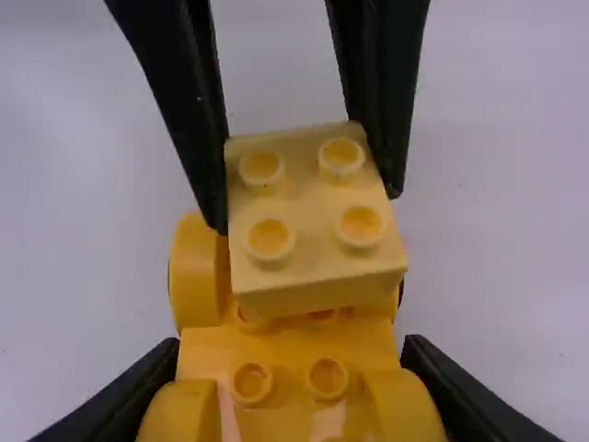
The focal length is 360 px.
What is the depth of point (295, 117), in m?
0.166
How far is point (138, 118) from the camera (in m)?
0.169
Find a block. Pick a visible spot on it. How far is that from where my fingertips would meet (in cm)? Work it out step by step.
Where the fingertips would meet: at (298, 357), depth ≈ 9.5 cm
Block: at (313, 216), depth ≈ 7.0 cm
Ahead = object depth - fingertip depth = 7.0 - 9.5 = -2.5 cm
Right of the fingertips ≈ 0.3 cm
Down from the fingertips ≈ -3.6 cm
Straight-line distance = √(ahead² + right² + down²) = √((-2.5)² + 0.3² + (-3.6)²) = 4.4 cm
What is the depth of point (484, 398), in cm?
6.1
